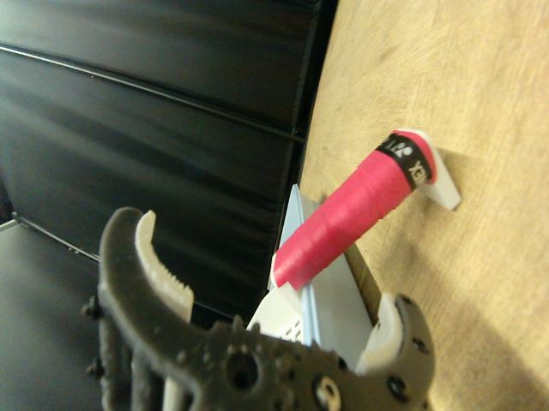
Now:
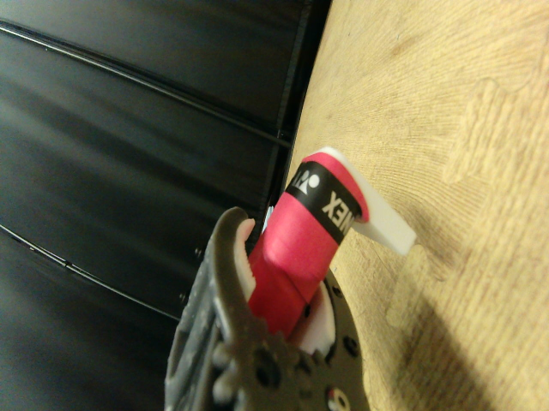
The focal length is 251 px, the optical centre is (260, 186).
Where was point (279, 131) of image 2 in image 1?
[293, 128]
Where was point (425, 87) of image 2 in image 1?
[397, 81]
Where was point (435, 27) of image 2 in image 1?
[402, 43]
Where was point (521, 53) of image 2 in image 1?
[436, 59]
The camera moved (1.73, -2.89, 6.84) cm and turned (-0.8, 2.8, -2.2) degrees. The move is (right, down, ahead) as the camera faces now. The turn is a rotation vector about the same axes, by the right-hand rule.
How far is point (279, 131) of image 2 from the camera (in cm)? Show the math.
Match in image 1: (293, 128)
Lens distortion: small
Corrected for the turn = (293, 128) rotated by (0.8, -2.8, 2.2) degrees = (283, 126)
Shift in y = 126 - 131 = -5 px, too small to triangulate
Depth by eye ≈ 55.7 cm
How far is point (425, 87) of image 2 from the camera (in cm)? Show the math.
Match in image 1: (397, 81)
Lens distortion: small
Corrected for the turn = (397, 81) rotated by (0.8, -2.8, 2.2) degrees = (386, 85)
Shift in x = 386 - 425 = -39 px
Pixels from centre = 386 - 260 = 126 px
Depth = (focal length × move right - pixels from centre × move ahead) / shift = (251 × 1.73 - 126 × 6.84) / (-39) = (434.23 - 861.84) / (-39) = -427.61 / (-39) = 11.0 cm
